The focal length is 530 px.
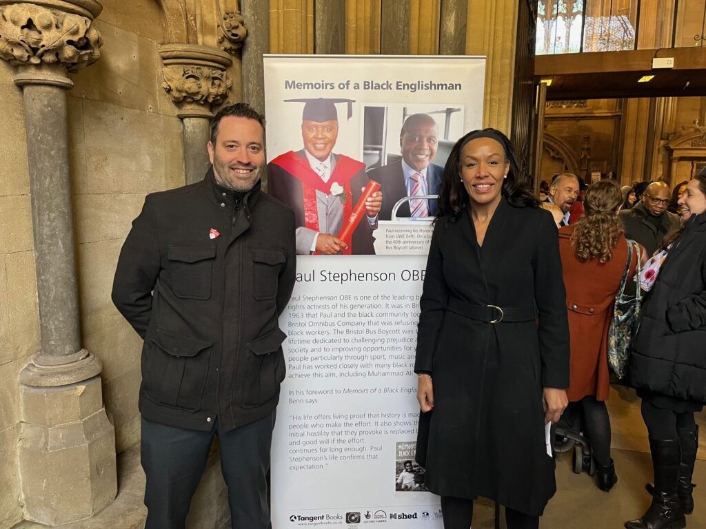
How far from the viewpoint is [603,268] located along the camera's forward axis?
2545mm

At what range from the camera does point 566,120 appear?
597 inches

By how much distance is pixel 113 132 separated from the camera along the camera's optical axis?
6.72ft

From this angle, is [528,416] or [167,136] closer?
[528,416]

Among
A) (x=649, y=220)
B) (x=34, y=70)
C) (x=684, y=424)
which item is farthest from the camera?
(x=649, y=220)

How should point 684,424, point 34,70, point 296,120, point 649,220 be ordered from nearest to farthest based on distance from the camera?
point 34,70 → point 296,120 → point 684,424 → point 649,220

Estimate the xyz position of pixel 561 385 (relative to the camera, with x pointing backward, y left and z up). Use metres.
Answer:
(-1.67, -0.66, -0.38)

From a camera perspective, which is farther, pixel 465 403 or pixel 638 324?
pixel 638 324

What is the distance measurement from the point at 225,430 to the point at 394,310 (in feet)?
2.73

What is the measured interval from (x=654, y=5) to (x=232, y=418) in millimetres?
14508

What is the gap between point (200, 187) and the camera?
1.57 metres

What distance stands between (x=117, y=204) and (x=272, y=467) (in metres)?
1.22

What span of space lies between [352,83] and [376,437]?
4.59 feet

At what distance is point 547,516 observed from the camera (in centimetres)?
251

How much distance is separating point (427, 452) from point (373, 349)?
1.48 feet

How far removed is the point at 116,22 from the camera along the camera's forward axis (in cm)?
204

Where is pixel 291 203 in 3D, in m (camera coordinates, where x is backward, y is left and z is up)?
(-2.04, 0.24, 0.24)

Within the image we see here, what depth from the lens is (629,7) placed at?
485 inches

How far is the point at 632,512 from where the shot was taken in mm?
2541

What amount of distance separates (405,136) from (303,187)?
44cm

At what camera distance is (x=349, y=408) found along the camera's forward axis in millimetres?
2129

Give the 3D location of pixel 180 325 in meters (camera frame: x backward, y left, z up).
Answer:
(-1.49, 0.49, -0.17)

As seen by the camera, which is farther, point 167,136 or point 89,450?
point 167,136
